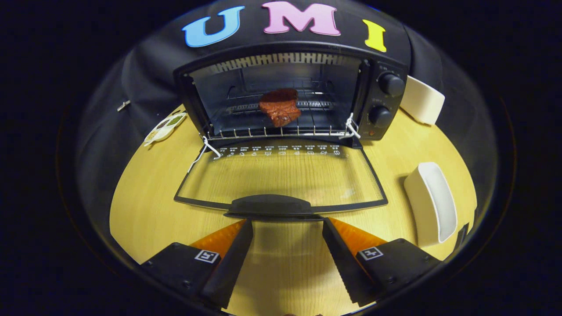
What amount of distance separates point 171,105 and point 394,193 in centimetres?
98.2

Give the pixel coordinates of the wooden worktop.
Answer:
(145, 206)

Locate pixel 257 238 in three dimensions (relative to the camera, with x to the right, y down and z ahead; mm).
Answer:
(-32, 97, 141)

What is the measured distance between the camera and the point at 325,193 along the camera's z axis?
0.174 metres

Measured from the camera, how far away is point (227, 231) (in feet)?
0.364

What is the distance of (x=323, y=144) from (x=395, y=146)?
0.165m

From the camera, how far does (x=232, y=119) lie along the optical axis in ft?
0.872

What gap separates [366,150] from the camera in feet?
0.746

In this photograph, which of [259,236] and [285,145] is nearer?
[259,236]

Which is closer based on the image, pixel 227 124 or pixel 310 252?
pixel 310 252

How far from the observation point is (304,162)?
0.695ft

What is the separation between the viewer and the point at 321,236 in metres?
0.138

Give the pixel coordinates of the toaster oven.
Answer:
[377,61]

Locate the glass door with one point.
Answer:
(281, 175)

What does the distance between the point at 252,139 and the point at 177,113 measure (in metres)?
0.492

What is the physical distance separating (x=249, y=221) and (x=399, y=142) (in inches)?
13.15

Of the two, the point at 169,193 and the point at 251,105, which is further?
the point at 251,105

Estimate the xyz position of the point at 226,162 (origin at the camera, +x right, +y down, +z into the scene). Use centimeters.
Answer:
(-9.7, -0.2, 22.4)

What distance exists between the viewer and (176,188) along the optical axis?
0.193 metres

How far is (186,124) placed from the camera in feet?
1.152
